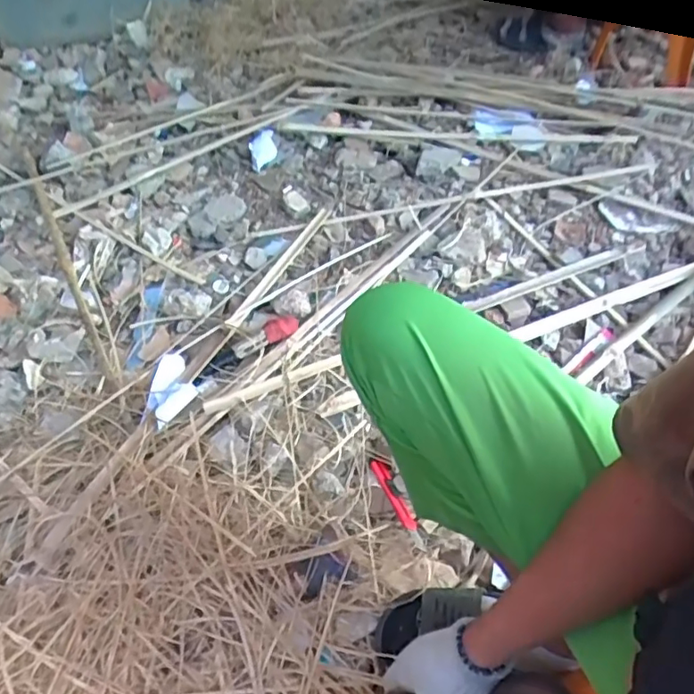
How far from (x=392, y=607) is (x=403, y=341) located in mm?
409

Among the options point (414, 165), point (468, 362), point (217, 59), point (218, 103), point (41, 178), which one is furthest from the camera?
point (217, 59)

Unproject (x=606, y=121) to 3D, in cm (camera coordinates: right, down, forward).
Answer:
(62.7, -54.5, 139.0)

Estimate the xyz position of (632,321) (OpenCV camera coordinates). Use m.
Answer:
(0.510, -0.045, 1.025)

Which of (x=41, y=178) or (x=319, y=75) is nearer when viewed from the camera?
(x=41, y=178)

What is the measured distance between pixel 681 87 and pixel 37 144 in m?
1.800

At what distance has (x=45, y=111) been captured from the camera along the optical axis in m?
1.845

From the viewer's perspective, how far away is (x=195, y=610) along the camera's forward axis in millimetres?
759

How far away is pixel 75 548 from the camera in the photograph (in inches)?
32.62

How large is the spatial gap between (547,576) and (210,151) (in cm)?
141.0

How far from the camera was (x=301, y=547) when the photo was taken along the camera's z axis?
832 mm

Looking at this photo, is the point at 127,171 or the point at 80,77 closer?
the point at 127,171

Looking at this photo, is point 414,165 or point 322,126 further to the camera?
point 322,126

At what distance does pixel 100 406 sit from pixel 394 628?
626 mm

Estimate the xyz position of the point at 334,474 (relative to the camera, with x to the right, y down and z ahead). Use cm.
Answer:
(-2.1, 20.4, 92.1)

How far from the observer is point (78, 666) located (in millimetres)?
730

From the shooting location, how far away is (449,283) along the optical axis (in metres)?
1.102

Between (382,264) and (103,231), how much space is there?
66.2 cm

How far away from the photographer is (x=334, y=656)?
748 millimetres

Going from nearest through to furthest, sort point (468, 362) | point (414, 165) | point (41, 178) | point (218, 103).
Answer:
point (468, 362)
point (414, 165)
point (41, 178)
point (218, 103)

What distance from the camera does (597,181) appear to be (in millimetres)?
1231

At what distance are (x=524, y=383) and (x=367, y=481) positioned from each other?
438 millimetres

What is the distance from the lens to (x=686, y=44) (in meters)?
1.302
